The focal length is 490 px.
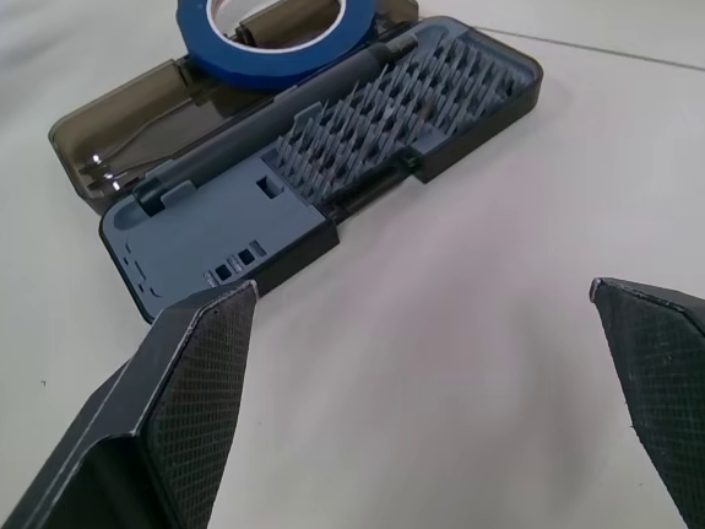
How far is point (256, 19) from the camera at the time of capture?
29.5 cm

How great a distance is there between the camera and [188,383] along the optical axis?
0.221 ft

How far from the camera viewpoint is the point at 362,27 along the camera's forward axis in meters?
0.270

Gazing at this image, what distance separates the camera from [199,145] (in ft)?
0.749

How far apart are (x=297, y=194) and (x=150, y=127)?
12.5 cm

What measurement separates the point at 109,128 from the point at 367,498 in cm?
24.6

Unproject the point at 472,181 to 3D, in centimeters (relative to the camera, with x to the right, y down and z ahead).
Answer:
(5.5, -3.8, 22.3)

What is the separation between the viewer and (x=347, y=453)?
15.5 centimetres

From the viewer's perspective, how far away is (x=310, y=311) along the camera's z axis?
194 mm

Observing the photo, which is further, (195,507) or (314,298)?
(314,298)

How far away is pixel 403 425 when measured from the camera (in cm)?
15.7

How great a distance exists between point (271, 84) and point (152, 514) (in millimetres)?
240

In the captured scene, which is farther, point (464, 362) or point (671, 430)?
point (464, 362)

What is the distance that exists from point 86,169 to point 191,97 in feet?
0.238

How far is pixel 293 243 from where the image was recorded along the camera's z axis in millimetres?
193

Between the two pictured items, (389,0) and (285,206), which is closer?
(285,206)

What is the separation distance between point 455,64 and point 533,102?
42 mm

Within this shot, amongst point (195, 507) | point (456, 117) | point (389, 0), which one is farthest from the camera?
point (389, 0)

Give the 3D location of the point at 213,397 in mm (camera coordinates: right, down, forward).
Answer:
(-22, 21, 76)

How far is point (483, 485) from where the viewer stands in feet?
0.455

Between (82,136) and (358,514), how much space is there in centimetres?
25.4

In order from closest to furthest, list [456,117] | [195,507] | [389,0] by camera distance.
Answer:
[195,507] → [456,117] → [389,0]

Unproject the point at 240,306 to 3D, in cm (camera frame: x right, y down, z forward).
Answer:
(-2.2, 0.8, 9.4)
